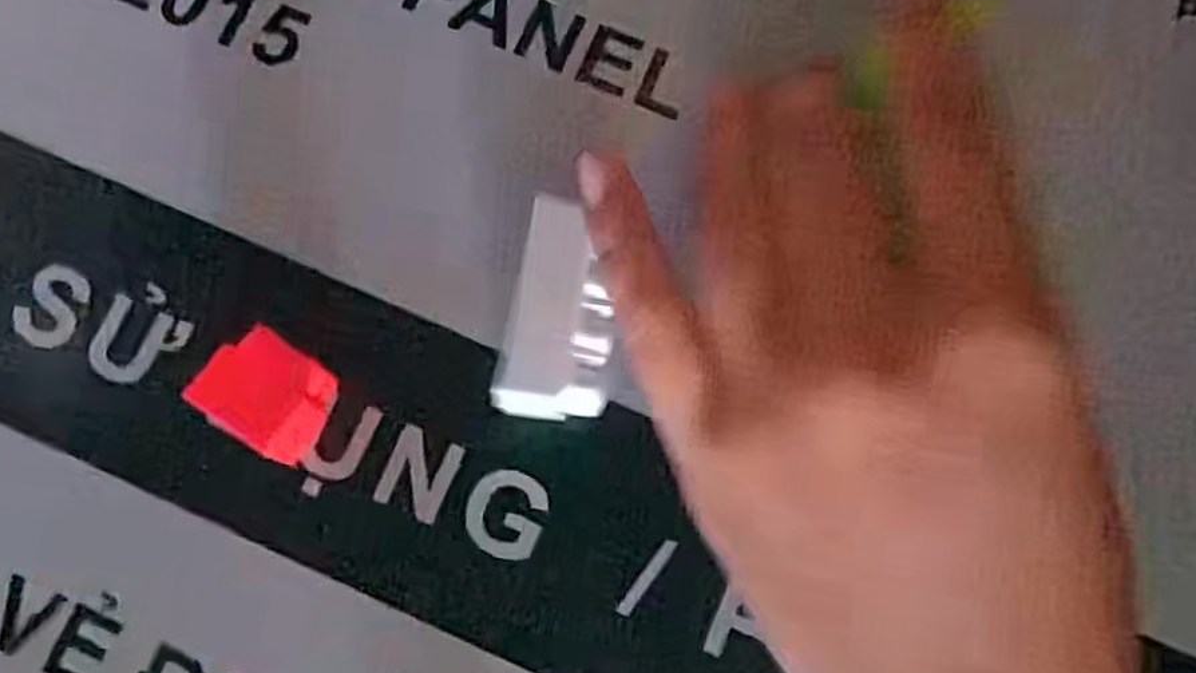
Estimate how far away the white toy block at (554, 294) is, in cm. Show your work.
Edge pixels: (579, 203), (529, 420)
Physical span ≈ 4.4 cm
Span in the image = sqrt((579 - 529)^2 + (420 - 203)^2) = 223 px
Focal length ≈ 940 px
Depth = focal length * physical span / span in the image = 940 * 4.4 / 223 = 18.5 cm
